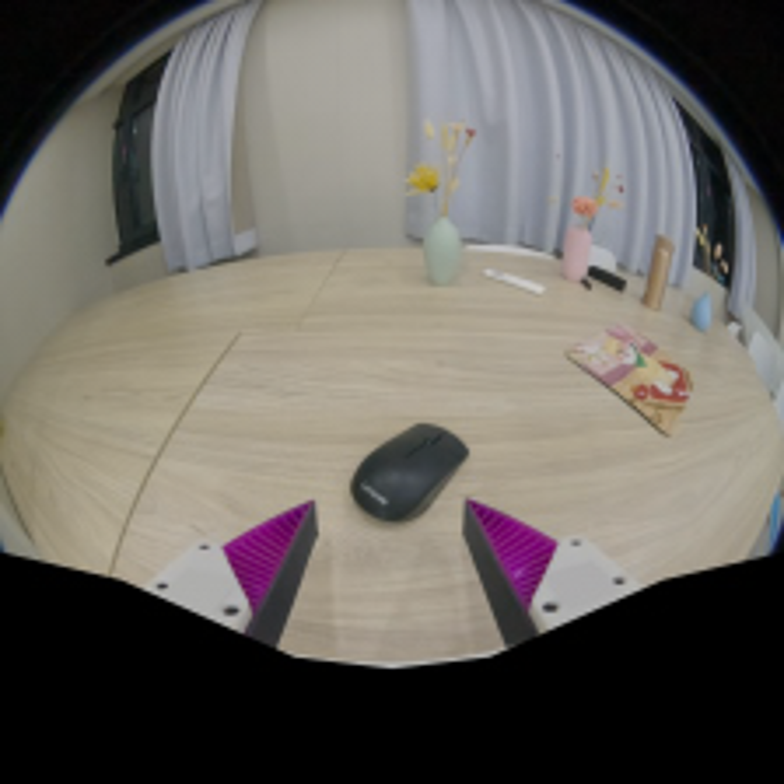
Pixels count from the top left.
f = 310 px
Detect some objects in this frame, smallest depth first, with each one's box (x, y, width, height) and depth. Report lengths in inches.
black computer mouse: [350, 424, 119, 98], 8.6 in
colorful booklet: [567, 326, 126, 108], 14.9 in
yellow flower: [406, 164, 32, 32], 17.3 in
orange flower: [570, 196, 28, 24], 19.5 in
light green vase: [424, 217, 38, 70], 20.2 in
pink vase: [564, 224, 28, 60], 22.9 in
small black object: [588, 266, 38, 24], 25.4 in

